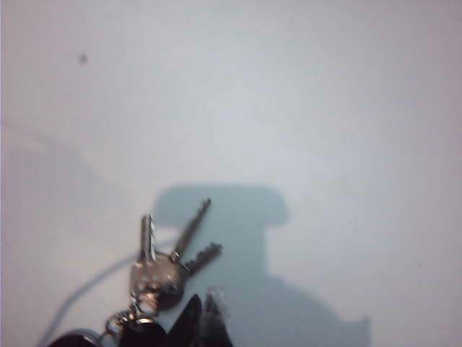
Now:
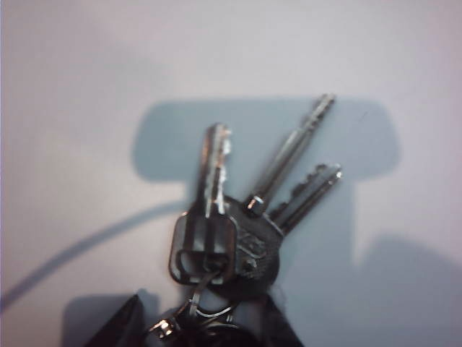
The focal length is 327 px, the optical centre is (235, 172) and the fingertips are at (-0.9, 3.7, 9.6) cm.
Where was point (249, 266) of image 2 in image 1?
[172, 288]
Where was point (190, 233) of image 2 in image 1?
[140, 272]
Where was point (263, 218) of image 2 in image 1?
[180, 263]
